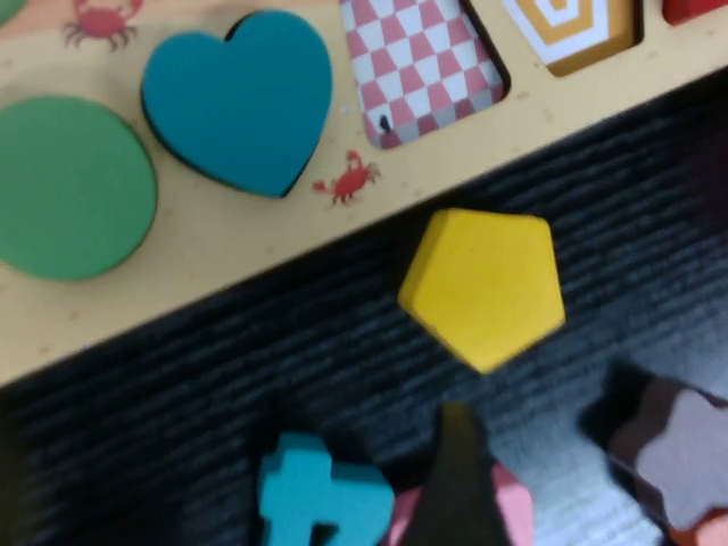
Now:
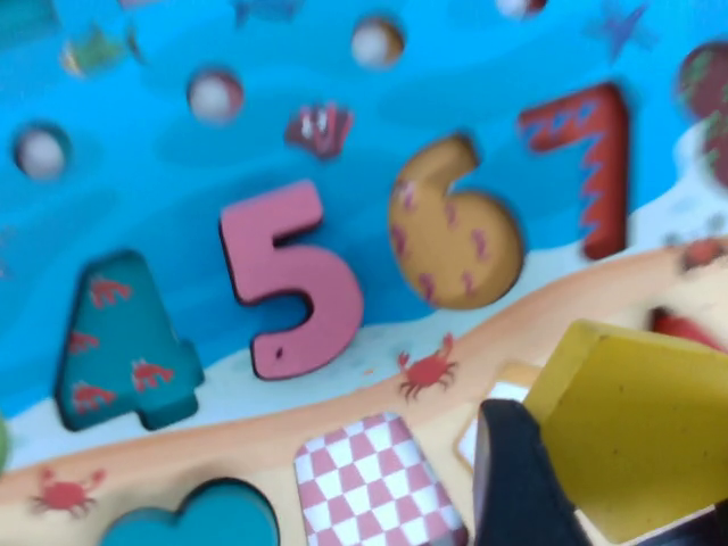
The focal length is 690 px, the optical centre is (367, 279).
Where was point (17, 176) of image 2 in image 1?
out of view
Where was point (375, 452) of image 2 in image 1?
[416, 3]
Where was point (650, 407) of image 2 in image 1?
out of view
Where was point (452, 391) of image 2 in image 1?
out of view
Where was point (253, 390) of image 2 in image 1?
out of view
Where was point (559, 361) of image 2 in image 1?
out of view
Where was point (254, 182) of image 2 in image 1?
out of view
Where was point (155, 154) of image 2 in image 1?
out of view
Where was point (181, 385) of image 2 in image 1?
out of view
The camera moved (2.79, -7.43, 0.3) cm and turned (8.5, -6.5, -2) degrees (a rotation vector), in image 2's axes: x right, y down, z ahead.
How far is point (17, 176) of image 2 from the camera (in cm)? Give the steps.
Match in image 1: out of view, so can't triangulate
Depth by eye ~ 14.5 cm
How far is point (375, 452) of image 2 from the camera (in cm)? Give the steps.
Match in image 1: (416, 3)
Lens distortion: small
Corrected for the turn = (416, 3) rotated by (-8.5, 6.5, 2) degrees = (499, 116)
Shift in y = 116 - 452 = -336 px
Pixels from centre = 116 - 279 = -163 px
Depth = (focal length * move down - pixels from centre * move ahead) / shift = (690 * (-7.43) - (-163) * 0.3) / (-336) = (-5126.7 - (-48.9)) / (-336) = -5077.8 / (-336) = 15.1 cm
